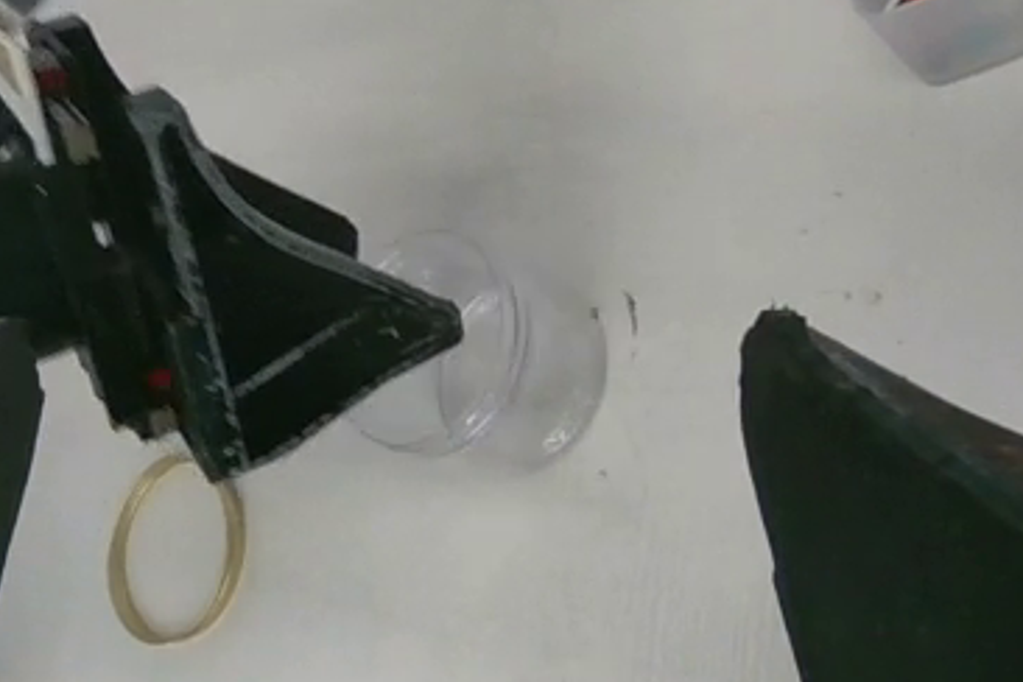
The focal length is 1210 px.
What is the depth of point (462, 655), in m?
0.454
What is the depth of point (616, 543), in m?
0.426
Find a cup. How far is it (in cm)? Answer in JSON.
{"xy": [507, 367], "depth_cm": 41.1}
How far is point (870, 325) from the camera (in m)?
0.388
